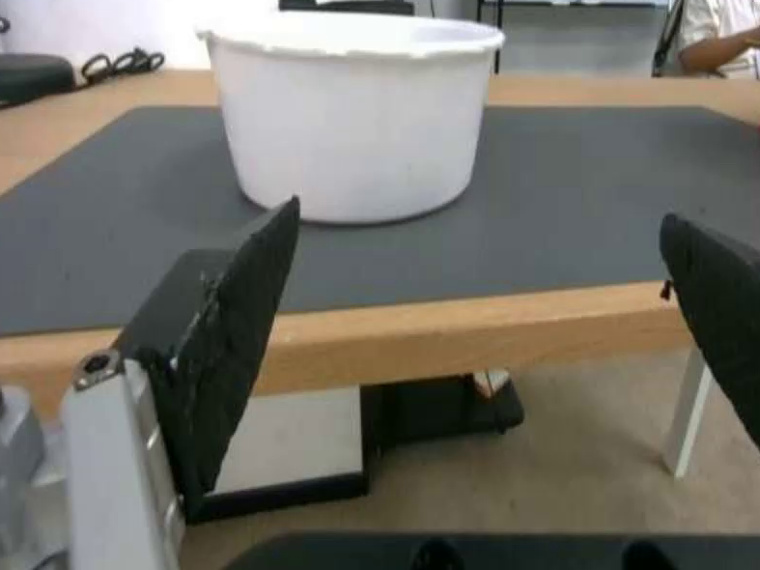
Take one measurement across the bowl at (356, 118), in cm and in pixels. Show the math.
True size ≈ 18.6 cm
Opposite edges: (222, 113), (481, 124)
Apparent size = √((481 - 222)² + (124 - 113)²) = 259 px
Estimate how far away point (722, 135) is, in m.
0.581
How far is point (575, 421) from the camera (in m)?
1.381
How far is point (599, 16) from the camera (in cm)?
316.2
